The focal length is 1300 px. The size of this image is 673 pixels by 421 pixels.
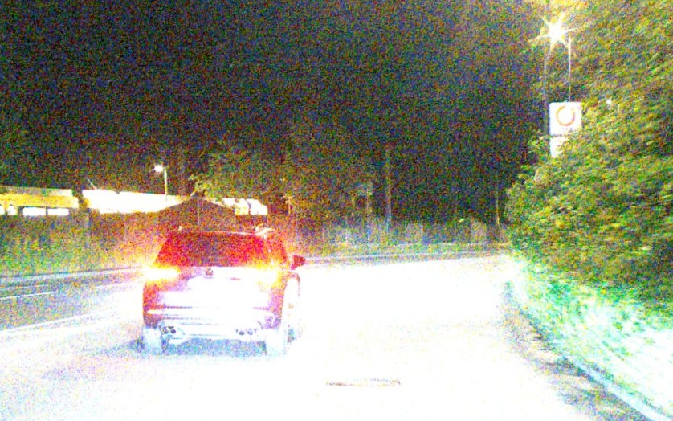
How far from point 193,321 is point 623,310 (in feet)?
16.0

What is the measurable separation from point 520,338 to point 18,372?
817cm

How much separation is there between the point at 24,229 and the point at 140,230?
9091mm

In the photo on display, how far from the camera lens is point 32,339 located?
18638mm

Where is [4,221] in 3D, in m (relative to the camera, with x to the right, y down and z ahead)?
(-11.47, 0.35, 44.78)

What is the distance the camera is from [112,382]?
529 inches

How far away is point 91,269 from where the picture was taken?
142 feet

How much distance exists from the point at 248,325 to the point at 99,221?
35.1 m

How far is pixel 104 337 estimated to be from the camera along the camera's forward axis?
1902 cm

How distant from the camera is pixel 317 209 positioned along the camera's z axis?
7353 centimetres

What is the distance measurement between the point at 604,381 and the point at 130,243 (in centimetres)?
4019

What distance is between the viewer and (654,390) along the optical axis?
10.8 meters

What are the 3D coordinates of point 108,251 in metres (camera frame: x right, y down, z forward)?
(-8.16, 1.41, 46.27)

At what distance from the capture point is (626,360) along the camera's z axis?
1094 centimetres

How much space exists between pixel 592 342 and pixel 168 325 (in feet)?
15.9

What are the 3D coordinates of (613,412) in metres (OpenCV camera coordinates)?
(2.45, 1.70, 11.42)

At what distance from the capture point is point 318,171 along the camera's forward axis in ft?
248

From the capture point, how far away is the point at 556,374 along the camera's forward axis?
14587mm
